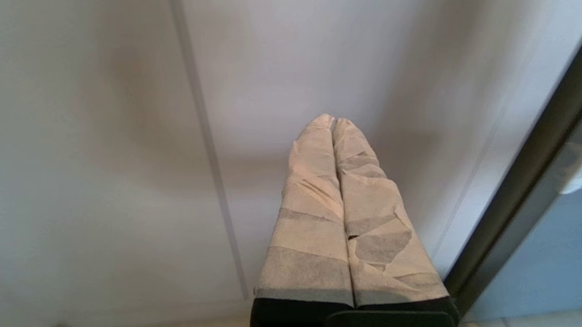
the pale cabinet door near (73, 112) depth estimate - 45.9 centimetres.
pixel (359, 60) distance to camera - 44.9 centimetres.
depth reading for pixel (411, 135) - 55.7 centimetres.
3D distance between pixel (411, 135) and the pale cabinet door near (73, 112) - 45.9 centimetres.
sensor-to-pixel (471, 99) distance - 51.6 centimetres.
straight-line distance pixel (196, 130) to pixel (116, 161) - 12.8 centimetres.
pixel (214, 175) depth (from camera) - 57.2 centimetres.
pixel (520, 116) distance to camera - 55.3 centimetres.
